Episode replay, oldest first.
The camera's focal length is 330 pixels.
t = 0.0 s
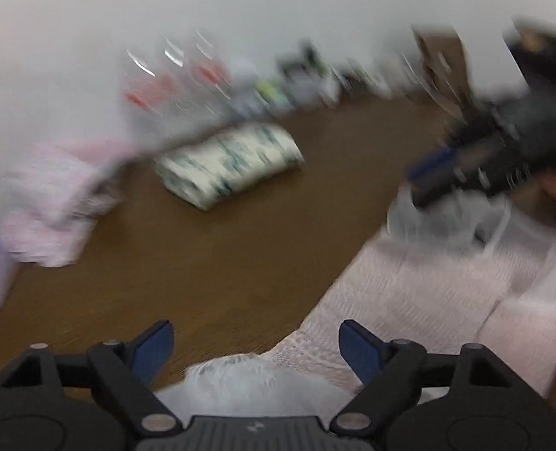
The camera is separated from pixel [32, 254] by 0.387 m.
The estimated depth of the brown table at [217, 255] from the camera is 0.373 m.
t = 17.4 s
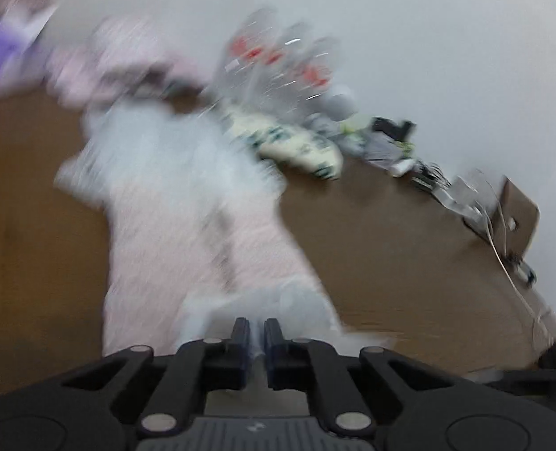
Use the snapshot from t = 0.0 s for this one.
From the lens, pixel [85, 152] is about 0.467 m away.
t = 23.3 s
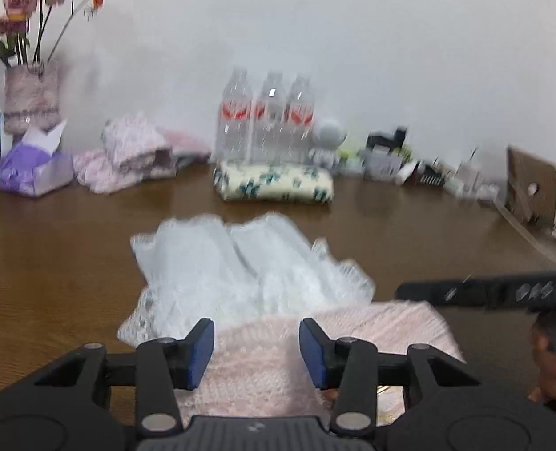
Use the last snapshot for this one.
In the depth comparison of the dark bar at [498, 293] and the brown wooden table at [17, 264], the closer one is the dark bar.
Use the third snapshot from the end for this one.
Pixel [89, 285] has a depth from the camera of 0.345 m.
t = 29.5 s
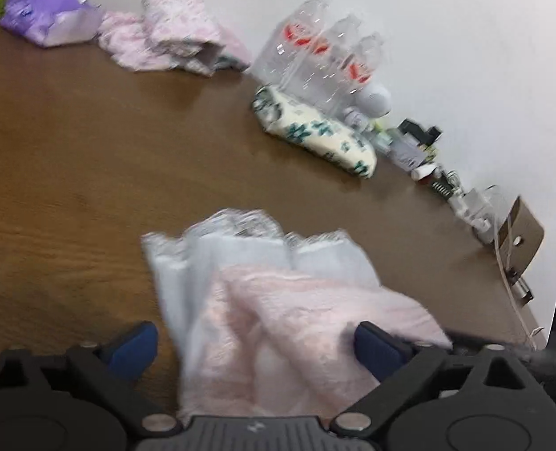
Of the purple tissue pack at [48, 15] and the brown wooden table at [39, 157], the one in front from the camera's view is the brown wooden table.
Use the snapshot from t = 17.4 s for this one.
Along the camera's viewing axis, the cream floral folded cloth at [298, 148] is 0.447 m out.
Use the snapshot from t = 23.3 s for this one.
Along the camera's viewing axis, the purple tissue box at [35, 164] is 0.451 m out.
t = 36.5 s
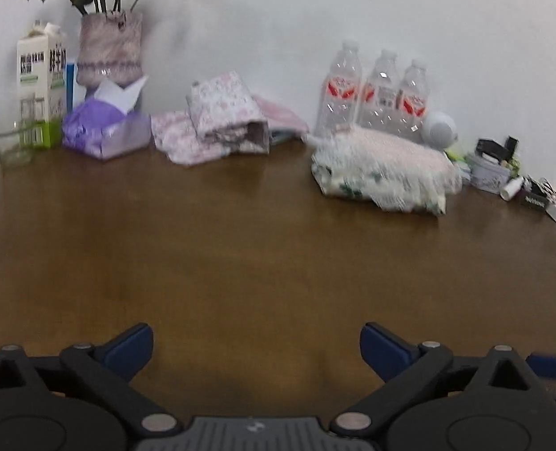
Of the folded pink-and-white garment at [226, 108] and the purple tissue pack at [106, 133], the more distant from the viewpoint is the folded pink-and-white garment.
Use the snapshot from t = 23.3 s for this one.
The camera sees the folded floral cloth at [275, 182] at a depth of 0.525 m.
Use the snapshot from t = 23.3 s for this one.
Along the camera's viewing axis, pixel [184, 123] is 0.730 m out.
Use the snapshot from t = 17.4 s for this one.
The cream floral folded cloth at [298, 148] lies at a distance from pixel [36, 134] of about 0.326 m.
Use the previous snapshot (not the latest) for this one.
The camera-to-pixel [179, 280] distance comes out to 0.176 m.
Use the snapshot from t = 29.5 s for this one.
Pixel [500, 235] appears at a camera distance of 0.873 m.
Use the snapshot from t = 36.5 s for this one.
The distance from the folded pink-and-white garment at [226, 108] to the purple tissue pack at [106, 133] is 0.194 m.
